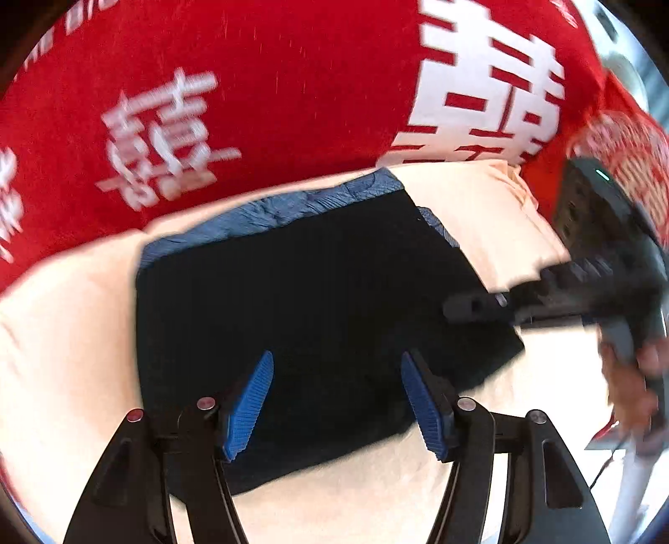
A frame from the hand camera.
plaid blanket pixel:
can't see any plaid blanket
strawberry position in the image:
not in this picture
nearer of the dark navy pants near (314,301) and point (519,131):
the dark navy pants near (314,301)
red blanket position in the image:
(250,84)
